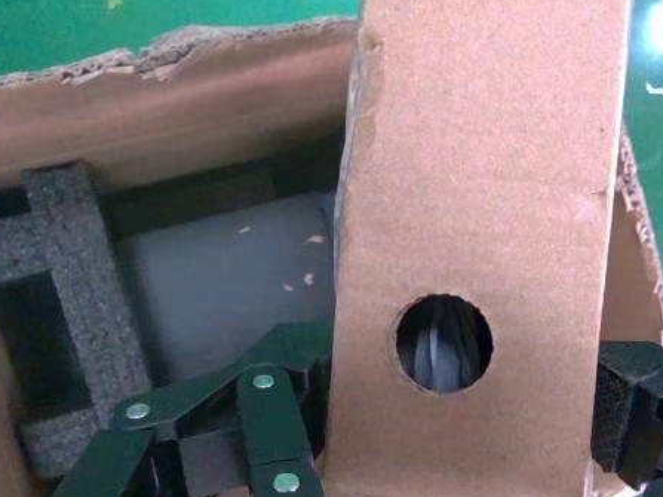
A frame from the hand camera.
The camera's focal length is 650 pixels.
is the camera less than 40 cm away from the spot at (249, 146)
No.
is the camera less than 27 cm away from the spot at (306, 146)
No.
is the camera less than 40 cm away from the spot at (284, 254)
No.
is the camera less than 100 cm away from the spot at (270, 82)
Yes.
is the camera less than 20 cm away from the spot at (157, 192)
No.
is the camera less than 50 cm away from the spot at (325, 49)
Yes.
